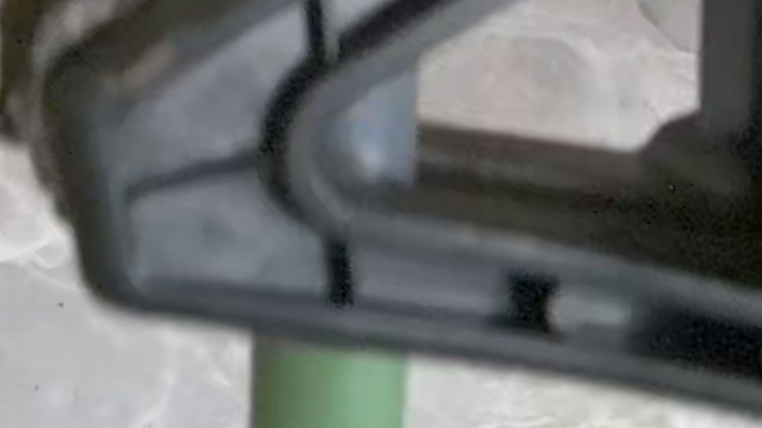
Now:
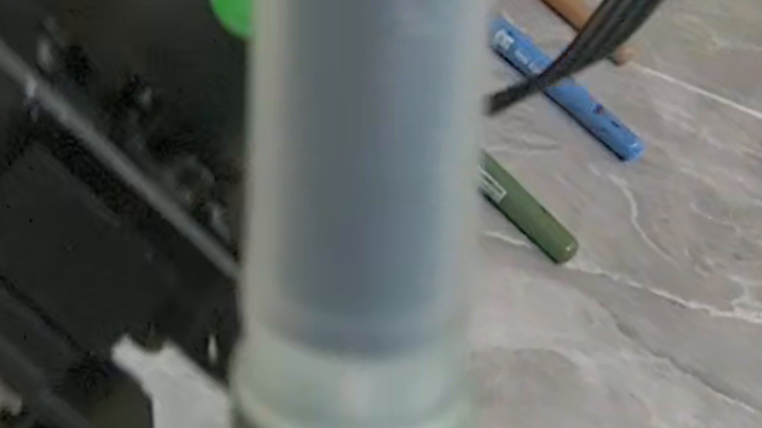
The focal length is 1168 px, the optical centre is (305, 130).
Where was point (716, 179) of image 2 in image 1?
out of view
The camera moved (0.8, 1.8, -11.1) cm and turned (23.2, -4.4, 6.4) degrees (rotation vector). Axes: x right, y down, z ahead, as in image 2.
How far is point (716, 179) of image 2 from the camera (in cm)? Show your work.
Same point in image 1: out of view, so can't triangulate
Depth by eye: about 48.9 cm
